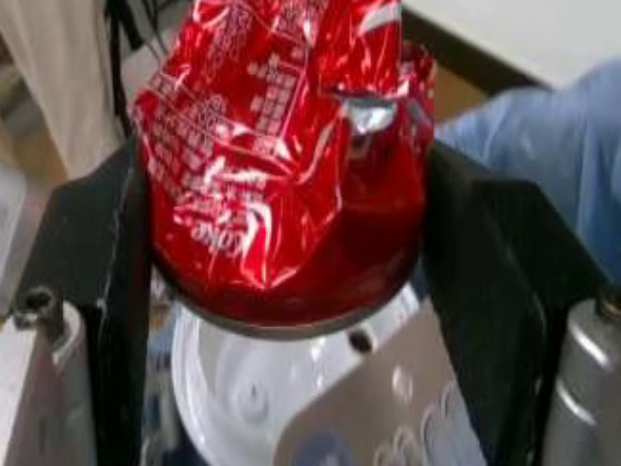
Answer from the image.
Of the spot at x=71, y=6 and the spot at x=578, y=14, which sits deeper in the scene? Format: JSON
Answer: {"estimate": "spot at x=71, y=6"}
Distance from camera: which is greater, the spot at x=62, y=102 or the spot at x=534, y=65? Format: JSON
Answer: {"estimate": "spot at x=62, y=102"}
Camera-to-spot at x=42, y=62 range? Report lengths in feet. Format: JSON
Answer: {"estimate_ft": 4.0}
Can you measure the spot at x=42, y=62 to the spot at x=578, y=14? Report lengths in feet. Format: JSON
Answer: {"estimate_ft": 3.7}
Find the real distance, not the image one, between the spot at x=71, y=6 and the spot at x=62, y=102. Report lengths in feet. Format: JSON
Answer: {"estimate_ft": 0.5}
